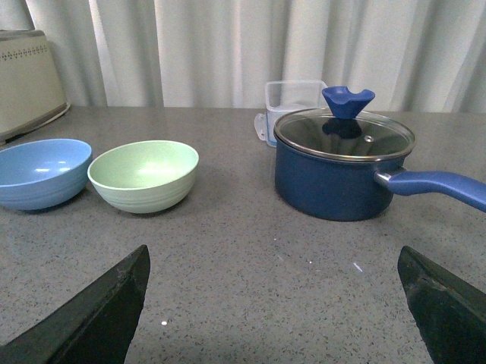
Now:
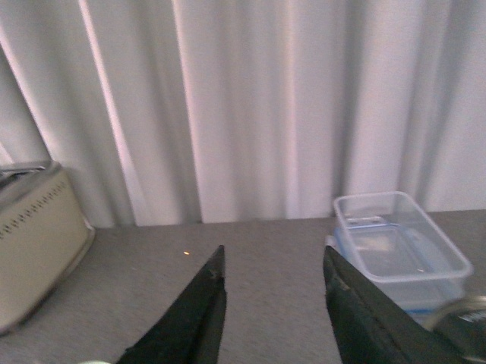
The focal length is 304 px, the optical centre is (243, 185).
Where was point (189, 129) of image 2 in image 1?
[154, 16]
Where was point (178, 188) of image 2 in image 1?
[143, 71]
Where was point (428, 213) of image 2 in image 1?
hidden
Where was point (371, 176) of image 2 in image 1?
[300, 70]
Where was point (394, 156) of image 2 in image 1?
[318, 53]
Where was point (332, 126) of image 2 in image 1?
[270, 21]
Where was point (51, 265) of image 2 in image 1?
[32, 107]
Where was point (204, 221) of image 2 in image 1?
[164, 105]
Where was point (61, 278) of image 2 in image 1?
[40, 123]
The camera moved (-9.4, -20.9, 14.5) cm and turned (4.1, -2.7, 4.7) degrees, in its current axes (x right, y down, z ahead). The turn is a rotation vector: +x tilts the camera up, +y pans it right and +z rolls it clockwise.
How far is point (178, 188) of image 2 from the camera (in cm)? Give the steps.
In image 1: (143, 71)
Lens distortion: small
With the camera's turn undone = (143, 71) rotated by (-4.1, 2.7, -4.7) degrees = (153, 104)
Parallax in y = 104 - 188 = -84 px
Pixels from centre = 104 - 185 = -81 px
Depth = (focal length × move down - pixels from centre × move ahead) / parallax = (304 × (-20.9) - (-81) × 14.5) / (-84) = (-6353.6 - (-1174.5)) / (-84) = -5179.1 / (-84) = 61.7 cm
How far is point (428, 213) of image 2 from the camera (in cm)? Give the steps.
In image 1: hidden, so can't triangulate
Depth ≈ 57.8 cm
